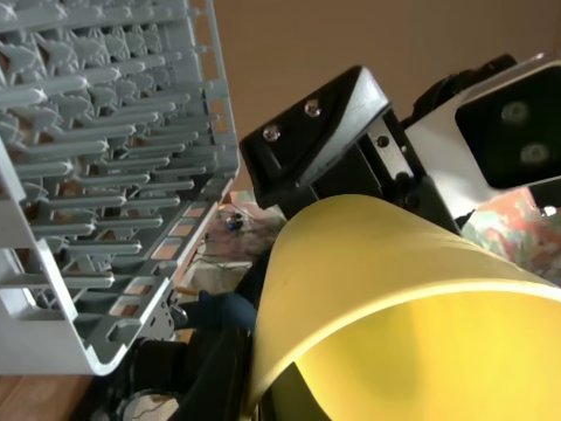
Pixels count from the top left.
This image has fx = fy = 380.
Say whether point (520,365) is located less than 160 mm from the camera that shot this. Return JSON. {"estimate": true}
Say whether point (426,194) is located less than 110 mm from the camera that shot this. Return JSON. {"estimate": false}
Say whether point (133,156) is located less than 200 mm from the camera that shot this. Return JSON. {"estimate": false}
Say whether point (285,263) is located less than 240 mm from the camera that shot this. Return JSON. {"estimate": true}
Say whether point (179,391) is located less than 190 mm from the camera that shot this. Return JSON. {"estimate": false}
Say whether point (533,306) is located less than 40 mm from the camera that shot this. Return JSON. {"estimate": false}
